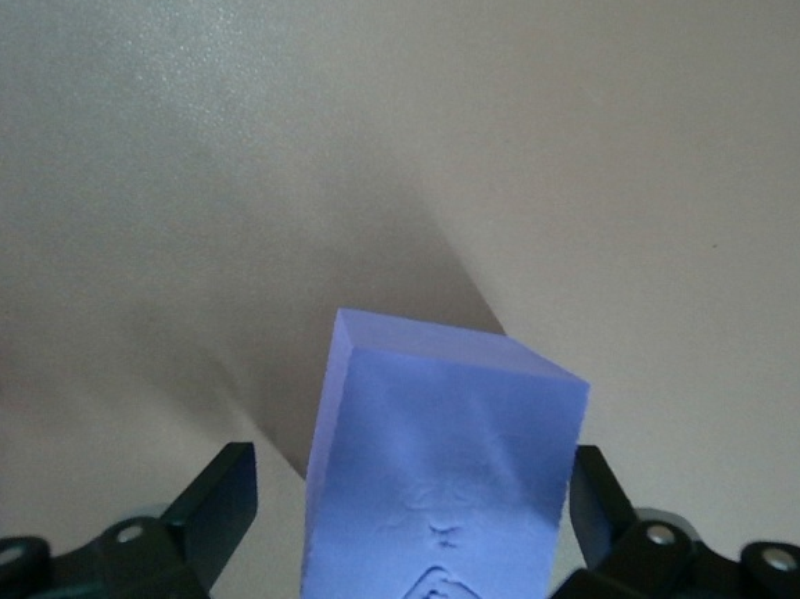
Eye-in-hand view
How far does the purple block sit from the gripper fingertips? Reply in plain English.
About 50 millimeters straight-line.
